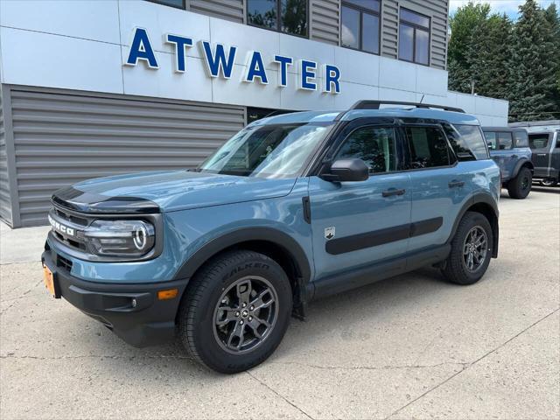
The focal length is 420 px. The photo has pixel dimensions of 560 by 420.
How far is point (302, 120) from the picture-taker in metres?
3.67

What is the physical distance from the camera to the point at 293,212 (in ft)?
9.65

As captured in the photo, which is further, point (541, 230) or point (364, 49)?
point (364, 49)

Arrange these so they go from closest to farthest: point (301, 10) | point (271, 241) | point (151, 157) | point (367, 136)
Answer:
1. point (271, 241)
2. point (367, 136)
3. point (151, 157)
4. point (301, 10)

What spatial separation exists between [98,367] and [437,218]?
311 cm

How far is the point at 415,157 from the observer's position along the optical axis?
389 centimetres

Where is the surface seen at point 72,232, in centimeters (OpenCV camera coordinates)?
(-128, 14, 261)

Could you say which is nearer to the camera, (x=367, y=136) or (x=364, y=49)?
(x=367, y=136)

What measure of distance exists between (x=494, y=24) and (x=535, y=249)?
4305cm

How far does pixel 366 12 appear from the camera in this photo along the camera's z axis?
13.1 m

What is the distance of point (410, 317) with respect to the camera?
3723 millimetres

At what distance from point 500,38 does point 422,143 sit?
4097 centimetres

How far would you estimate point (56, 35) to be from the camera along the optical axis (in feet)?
24.3

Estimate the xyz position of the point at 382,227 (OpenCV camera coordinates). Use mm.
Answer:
(852, 149, 3516)

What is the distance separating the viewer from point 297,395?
2.55m

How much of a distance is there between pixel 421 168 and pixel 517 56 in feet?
126

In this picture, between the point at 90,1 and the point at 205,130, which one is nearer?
the point at 90,1

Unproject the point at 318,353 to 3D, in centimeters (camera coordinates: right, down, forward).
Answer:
(28, 104, 308)

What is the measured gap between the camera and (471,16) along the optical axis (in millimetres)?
45719

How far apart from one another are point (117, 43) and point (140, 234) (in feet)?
22.8

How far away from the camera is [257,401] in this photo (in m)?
2.51

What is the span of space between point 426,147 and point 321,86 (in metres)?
8.05

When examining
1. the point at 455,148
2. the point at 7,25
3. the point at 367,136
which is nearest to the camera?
the point at 367,136
